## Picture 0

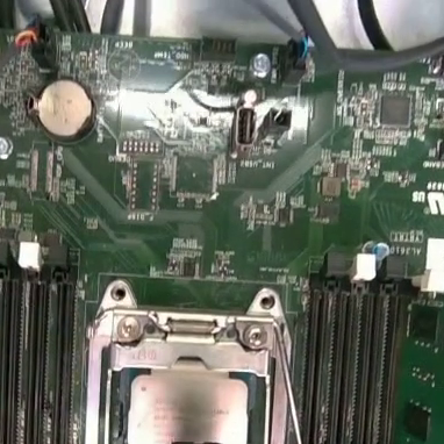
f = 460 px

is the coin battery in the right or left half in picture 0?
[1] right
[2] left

2

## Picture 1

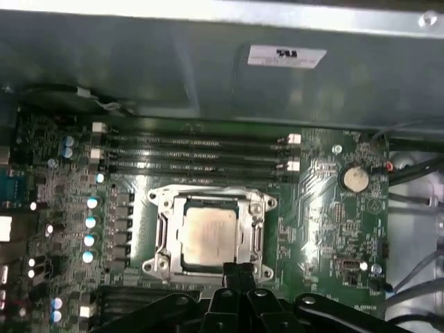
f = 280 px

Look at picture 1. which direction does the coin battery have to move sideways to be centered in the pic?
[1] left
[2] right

1

